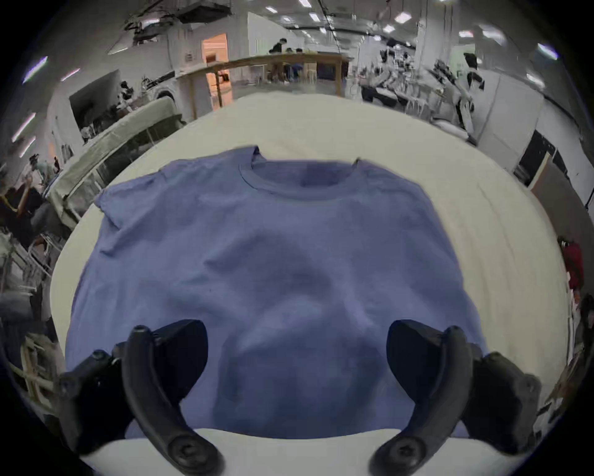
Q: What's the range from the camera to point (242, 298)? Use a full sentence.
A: From the lens, point (242, 298) is about 4.8 in away.
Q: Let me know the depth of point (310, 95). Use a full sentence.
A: Point (310, 95) appears at a camera distance of 25.0 in.
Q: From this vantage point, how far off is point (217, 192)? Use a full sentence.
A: The range from the camera to point (217, 192) is 7.5 in.
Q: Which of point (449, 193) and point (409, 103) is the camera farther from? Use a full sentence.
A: Between point (449, 193) and point (409, 103), the object deeper in the scene is point (409, 103).
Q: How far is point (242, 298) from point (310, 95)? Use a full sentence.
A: Point (242, 298) and point (310, 95) are 34.4 in apart.
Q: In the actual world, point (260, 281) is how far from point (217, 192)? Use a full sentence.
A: The 3D distance between point (260, 281) and point (217, 192) comes to 4.9 in.
